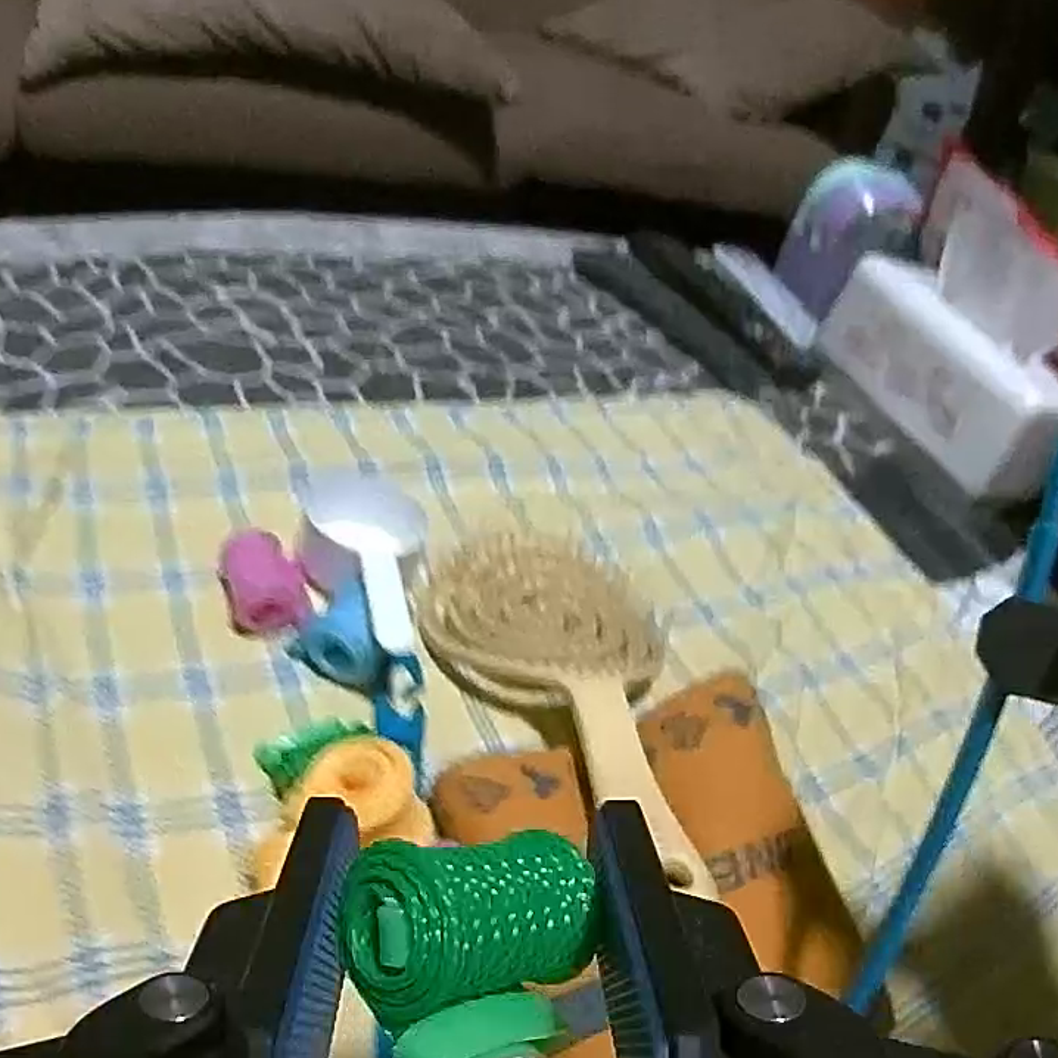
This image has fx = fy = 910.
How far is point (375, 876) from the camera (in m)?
0.110
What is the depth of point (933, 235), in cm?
56.7
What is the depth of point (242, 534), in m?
0.302
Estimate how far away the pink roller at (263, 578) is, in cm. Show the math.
Physical size ≈ 3.8 cm
Edges: (249, 528), (279, 636)
Size in pixels = √((279 - 249)² + (636 - 528)²) = 112 px
Depth = focal length × physical size / size in pixels = 910 × 3.8 / 112 = 30.9 cm
